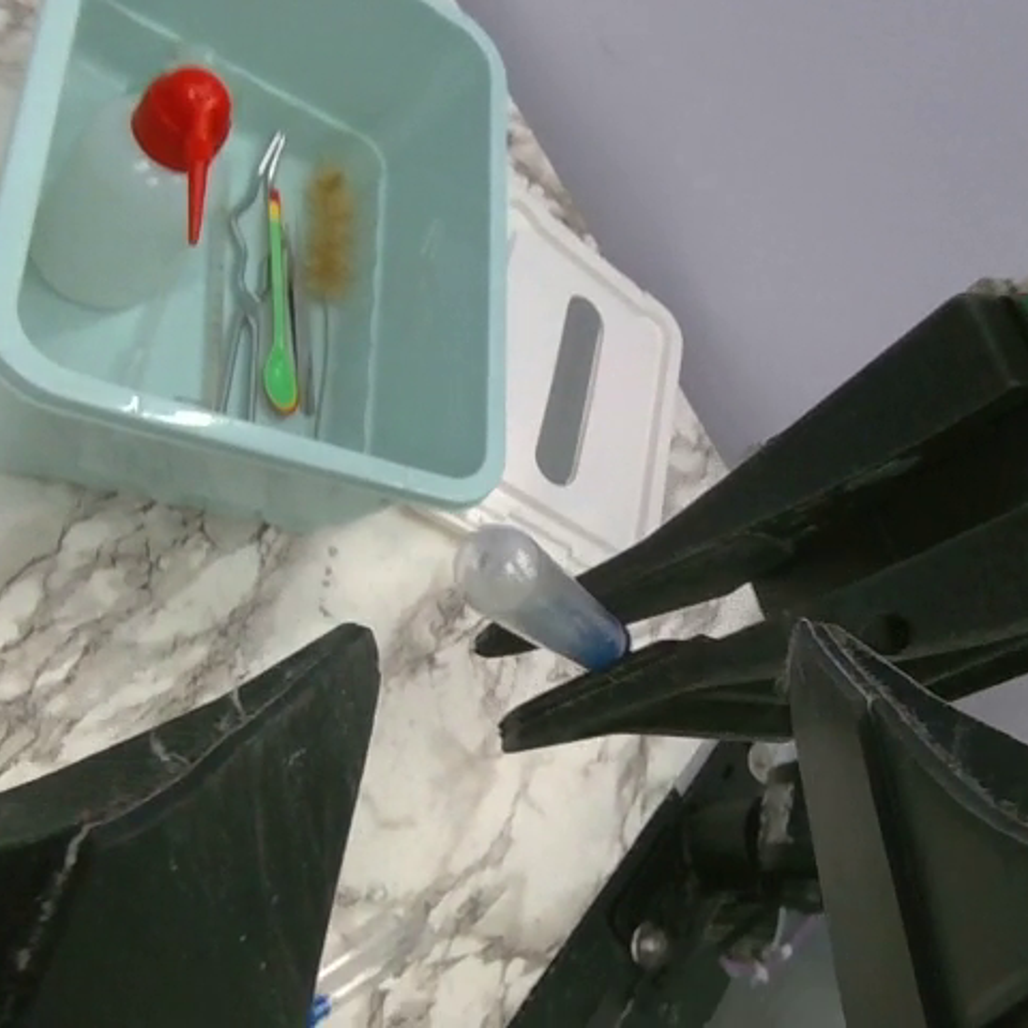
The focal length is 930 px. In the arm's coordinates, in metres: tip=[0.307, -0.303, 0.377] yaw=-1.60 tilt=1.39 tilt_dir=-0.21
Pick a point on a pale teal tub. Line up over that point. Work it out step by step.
Pale teal tub: pixel (208, 440)
Going straight down, the gripper lands at: (559, 651)
Error right in the picture ≈ 0.001 m
Error up in the picture ≈ 0.128 m
Picture right, in the arm's axes = (cos(yaw), sin(yaw)) = (cos(-1.60), sin(-1.60)) = (-0.029, -1.000)
Picture up, in the arm's axes = (-sin(yaw), cos(yaw)) = (1.000, -0.029)
Move = error right * picture right + error up * picture up = 0.001 * (-0.029, -1.000) + 0.128 * (1.000, -0.029) = (0.128, -0.005) m
New position = tip + move = (0.307, -0.303) + (0.128, -0.005) = (0.435, -0.308) m
Length of the move = sqrt(0.128^2 + (-0.005)^2) = 0.128 m
Lined up before moving (within 0.02 m)? 0.128 >= 0.02, so no
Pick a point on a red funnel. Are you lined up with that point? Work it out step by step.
Red funnel: pixel (180, 118)
Going straight down, the gripper lands at: (559, 651)
Error right in the picture ≈ -0.037 m
Error up in the picture ≈ 0.261 m
Picture right, in the arm's axes = (cos(yaw), sin(yaw)) = (cos(-1.60), sin(-1.60)) = (-0.029, -1.000)
Picture up, in the arm's axes = (-sin(yaw), cos(yaw)) = (1.000, -0.029)
Move = error right * picture right + error up * picture up = -0.037 * (-0.029, -1.000) + 0.261 * (1.000, -0.029) = (0.262, 0.029) m
New position = tip + move = (0.307, -0.303) + (0.262, 0.029) = (0.569, -0.274) m
Length of the move = sqrt(0.262^2 + 0.029^2) = 0.264 m
Lined up (within 0.02 m)? 0.264 >= 0.02, so no
